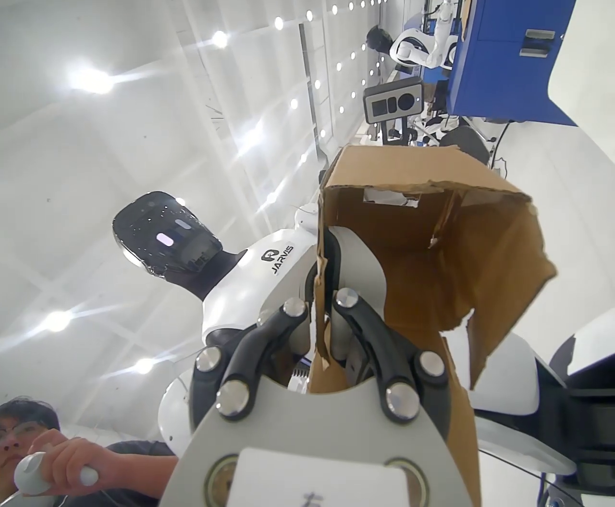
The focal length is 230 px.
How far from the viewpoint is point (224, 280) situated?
1.478 ft

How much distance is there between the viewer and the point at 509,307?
10.3cm

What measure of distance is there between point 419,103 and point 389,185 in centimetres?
23.1

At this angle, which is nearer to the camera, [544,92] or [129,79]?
[544,92]

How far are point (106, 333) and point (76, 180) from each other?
1.900 meters

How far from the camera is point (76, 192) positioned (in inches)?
92.88

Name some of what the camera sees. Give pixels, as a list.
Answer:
- carton [433,249]

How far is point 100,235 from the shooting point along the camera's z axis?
8.542ft

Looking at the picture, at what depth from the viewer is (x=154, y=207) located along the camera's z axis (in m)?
0.478

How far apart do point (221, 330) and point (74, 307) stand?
343.7 cm

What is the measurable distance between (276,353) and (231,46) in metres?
4.946

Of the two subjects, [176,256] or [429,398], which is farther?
[176,256]

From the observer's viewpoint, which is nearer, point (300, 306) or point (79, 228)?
point (300, 306)

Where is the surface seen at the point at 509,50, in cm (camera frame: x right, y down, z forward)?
(79.8, -82.5, 90.4)

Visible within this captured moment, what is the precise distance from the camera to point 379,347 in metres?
0.069

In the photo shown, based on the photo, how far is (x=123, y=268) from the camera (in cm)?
281.5

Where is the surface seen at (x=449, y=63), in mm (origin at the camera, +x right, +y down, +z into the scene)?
(1044, -1463, 1782)

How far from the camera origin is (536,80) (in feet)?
3.058
